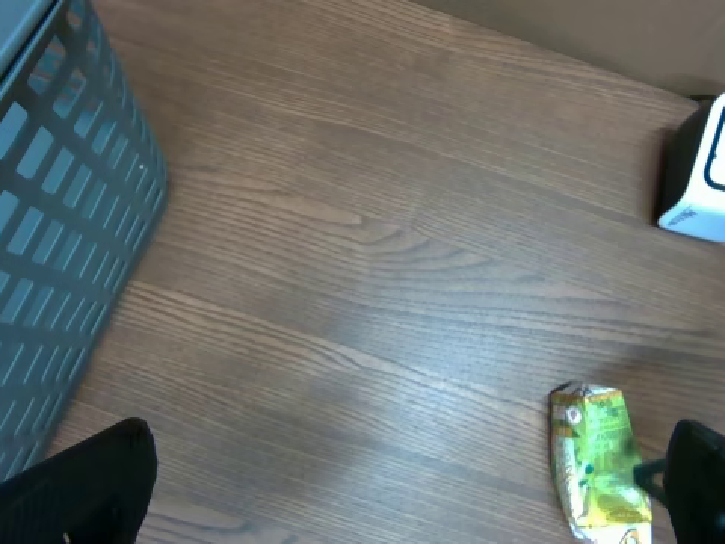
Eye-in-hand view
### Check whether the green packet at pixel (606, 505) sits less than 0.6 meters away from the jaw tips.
Yep.

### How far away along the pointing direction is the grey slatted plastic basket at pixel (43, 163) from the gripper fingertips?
178 millimeters.

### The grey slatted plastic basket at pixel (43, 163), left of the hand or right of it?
Left.

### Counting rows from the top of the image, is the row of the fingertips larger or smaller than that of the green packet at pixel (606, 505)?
Smaller.

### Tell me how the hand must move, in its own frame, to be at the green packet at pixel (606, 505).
Right by 164 millimeters, then down by 266 millimeters, then forward by 199 millimeters.

